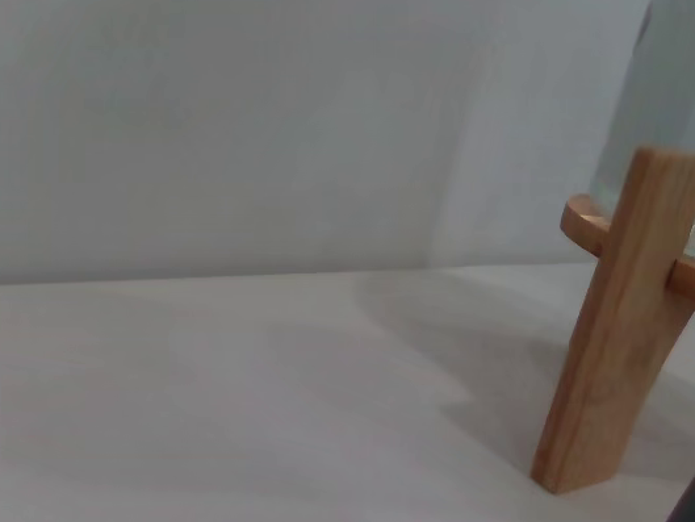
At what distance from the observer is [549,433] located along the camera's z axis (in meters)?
0.319

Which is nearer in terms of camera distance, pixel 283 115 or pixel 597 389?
pixel 597 389

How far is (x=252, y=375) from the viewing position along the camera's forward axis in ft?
1.175

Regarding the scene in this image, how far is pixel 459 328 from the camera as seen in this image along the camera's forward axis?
47.3cm

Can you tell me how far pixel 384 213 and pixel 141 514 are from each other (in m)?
0.319

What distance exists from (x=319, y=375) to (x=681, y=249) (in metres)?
0.164

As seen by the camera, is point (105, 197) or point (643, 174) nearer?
point (643, 174)

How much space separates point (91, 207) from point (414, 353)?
0.609 ft

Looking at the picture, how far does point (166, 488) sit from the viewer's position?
0.269 m

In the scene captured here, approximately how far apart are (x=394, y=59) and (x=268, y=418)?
0.839 feet

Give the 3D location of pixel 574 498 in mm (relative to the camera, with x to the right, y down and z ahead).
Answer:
(90, 95, 324)

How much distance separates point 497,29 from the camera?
52.9 cm

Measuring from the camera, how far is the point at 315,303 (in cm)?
45.9

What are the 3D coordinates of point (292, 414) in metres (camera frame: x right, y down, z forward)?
(-0.023, 0.064, 0.334)

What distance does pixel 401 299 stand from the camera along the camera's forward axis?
49.6 cm

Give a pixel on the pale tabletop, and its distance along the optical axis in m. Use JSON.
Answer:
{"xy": [180, 416], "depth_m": 0.314}

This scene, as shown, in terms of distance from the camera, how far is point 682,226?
29.9cm

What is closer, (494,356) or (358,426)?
(358,426)
